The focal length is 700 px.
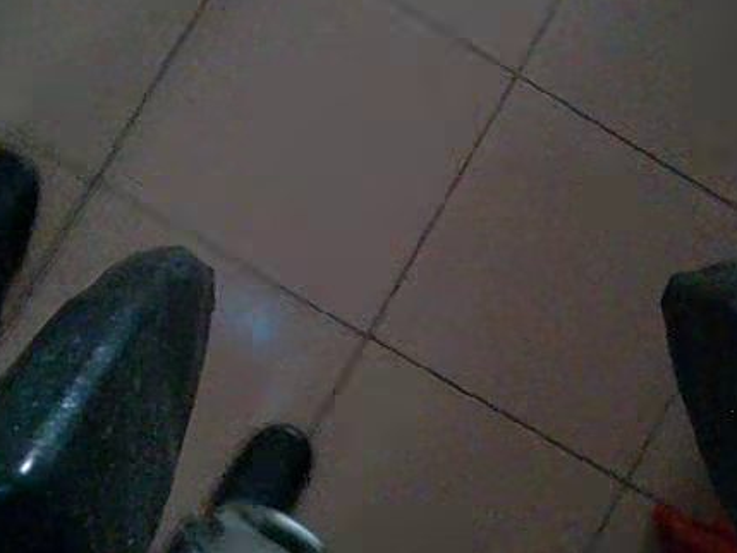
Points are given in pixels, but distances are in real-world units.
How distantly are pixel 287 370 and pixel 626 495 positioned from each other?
0.359 meters

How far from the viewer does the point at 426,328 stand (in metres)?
0.680

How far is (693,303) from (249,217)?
1.942 ft

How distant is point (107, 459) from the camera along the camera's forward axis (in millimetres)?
68

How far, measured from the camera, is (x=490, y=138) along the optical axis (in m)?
0.691

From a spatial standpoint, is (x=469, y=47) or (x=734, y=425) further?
(x=469, y=47)

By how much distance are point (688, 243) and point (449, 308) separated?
26.1cm

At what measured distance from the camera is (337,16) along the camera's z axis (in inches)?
26.43

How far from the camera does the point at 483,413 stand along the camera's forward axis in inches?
26.92

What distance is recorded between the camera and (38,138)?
24.96 inches

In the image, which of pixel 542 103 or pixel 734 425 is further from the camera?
pixel 542 103

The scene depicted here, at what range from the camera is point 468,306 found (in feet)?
2.247

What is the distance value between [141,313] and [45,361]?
0.46 inches

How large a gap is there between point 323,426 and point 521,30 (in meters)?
0.441

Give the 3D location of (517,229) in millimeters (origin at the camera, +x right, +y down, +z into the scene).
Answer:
(150, -47, 694)

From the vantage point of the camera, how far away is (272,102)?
66.4 centimetres

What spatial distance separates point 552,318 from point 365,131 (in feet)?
0.861

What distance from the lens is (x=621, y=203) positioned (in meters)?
0.707

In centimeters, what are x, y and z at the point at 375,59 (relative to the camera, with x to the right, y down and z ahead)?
(0.7, -21.4, 67.6)

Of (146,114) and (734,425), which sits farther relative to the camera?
(146,114)

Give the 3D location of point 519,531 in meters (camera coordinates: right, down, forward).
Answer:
(0.148, 0.248, 0.685)
